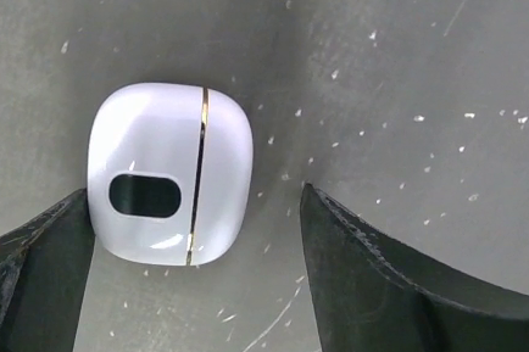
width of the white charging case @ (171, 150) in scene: 0.04 m
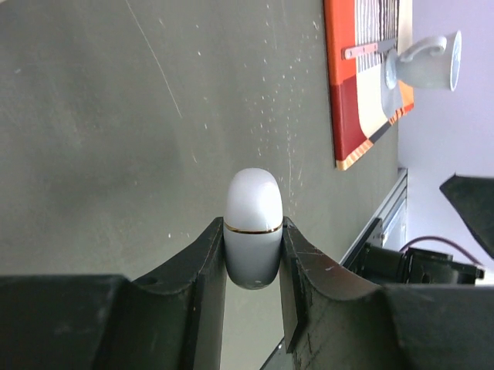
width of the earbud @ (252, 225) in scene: 0.02 m
